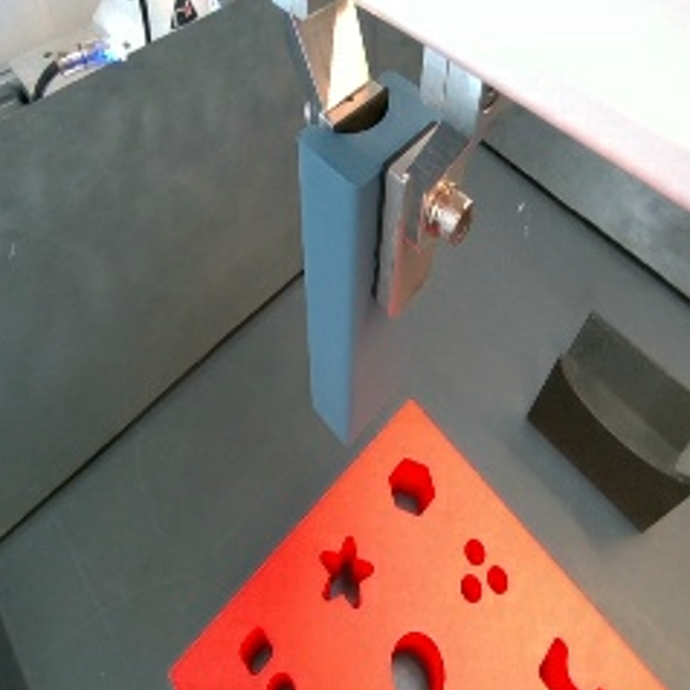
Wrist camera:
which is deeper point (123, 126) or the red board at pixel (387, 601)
Point (123, 126) is farther.
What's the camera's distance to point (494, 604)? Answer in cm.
Maybe 30.7 centimetres.
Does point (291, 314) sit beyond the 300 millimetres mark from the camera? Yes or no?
Yes
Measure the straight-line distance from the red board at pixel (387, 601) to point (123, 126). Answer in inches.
roughly 13.8 inches
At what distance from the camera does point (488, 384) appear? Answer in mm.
About 446 millimetres.
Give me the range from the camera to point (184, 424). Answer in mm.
412 millimetres, roughly.
